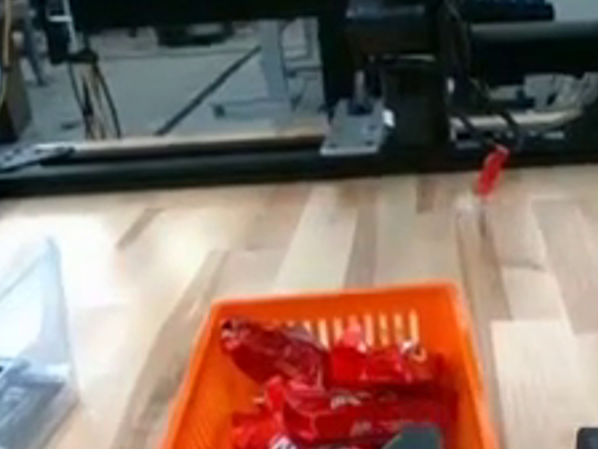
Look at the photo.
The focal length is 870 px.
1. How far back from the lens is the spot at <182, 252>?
63.3 cm.
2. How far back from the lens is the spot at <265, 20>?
110.9 cm.
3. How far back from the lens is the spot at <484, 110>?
76.3 cm.
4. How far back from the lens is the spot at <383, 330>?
39.9 cm.
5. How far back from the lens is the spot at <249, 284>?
56.7 cm.
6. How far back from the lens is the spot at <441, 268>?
55.3 cm.
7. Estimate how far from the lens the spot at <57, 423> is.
43.3 cm.
